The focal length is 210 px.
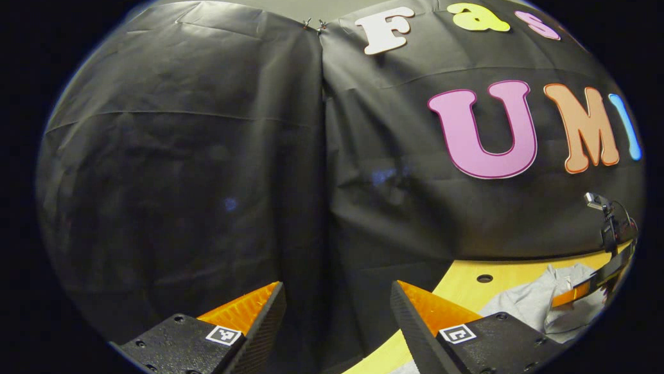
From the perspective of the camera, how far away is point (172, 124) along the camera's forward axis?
30.0 cm

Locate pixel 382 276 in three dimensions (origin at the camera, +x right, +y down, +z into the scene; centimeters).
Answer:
(18.4, 37.3, 67.4)

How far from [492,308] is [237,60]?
38.20 inches

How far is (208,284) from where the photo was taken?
1.041ft

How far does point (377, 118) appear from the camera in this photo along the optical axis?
2.171 ft

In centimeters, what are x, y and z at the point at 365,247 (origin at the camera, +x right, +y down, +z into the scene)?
(11.8, 24.6, 69.7)

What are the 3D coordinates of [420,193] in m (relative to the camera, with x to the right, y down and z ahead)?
(0.292, 0.021, 0.632)

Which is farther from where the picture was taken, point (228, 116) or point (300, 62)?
point (300, 62)

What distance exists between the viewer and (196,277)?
0.304 metres

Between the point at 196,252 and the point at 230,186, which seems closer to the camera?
the point at 196,252

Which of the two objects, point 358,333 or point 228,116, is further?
point 358,333

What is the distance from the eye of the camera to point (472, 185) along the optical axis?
524mm

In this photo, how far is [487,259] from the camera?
20.49 inches

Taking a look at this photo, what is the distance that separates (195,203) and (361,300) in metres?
0.712

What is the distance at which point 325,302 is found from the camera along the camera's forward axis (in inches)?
24.13

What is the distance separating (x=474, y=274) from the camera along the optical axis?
1.551ft

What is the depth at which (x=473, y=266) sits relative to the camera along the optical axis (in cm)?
52.5

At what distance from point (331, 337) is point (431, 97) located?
105.7 centimetres

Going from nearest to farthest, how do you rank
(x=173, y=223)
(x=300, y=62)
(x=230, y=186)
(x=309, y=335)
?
(x=173, y=223), (x=230, y=186), (x=309, y=335), (x=300, y=62)

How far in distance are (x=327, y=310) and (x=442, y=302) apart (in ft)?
2.215

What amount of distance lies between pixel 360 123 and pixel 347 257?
1.806 ft

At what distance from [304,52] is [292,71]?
17.9cm

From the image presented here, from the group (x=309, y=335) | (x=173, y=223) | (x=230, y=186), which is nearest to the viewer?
(x=173, y=223)
